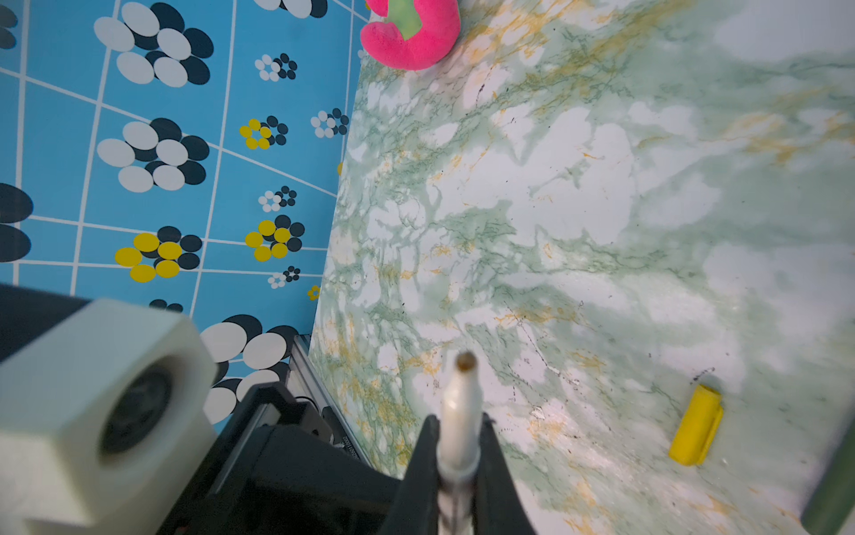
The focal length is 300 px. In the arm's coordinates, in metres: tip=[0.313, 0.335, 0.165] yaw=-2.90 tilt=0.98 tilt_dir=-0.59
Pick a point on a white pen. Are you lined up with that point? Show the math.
White pen: pixel (458, 450)
Where the gripper would land if it went straight down: (609, 372)
Gap right in the picture ≈ 0.023 m, after correcting for the viewing angle (in raw pixels, the point is left of the landing spot)
Gap up in the picture ≈ 0.006 m, after correcting for the viewing angle (in raw pixels, the point is below the landing spot)
Picture right, in the arm's axes = (cos(yaw), sin(yaw)) = (cos(-2.90), sin(-2.90)) = (-0.971, -0.239)
Picture up, in the arm's axes = (-sin(yaw), cos(yaw)) = (0.239, -0.971)
Move = gap right × picture right + gap up × picture up = 0.023 × (-0.971, -0.239) + 0.006 × (0.239, -0.971) = (-0.021, -0.011) m
Goal = tip + move = (0.313, 0.335) + (-0.021, -0.011) = (0.292, 0.324) m
Distance to move = √((-0.021)² + (-0.011)²) = 0.024 m
Lined up (within 0.02 m)? 0.024 ≥ 0.02, so no
